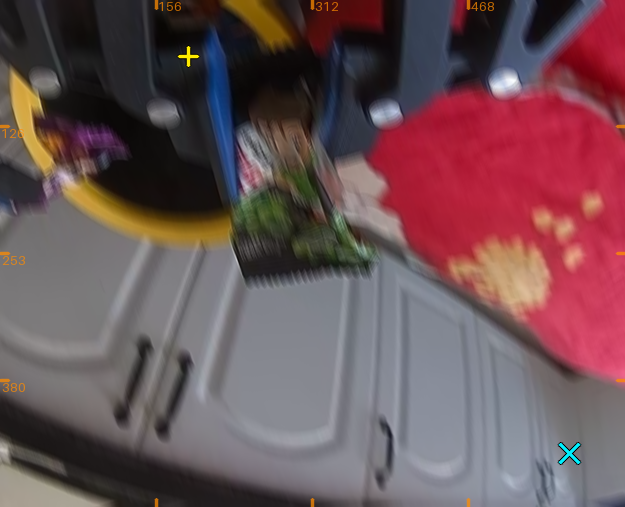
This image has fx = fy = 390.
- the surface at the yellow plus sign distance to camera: 66 millimeters
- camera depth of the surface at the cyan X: 1091 millimeters
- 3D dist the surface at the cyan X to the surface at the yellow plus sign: 1627 millimeters
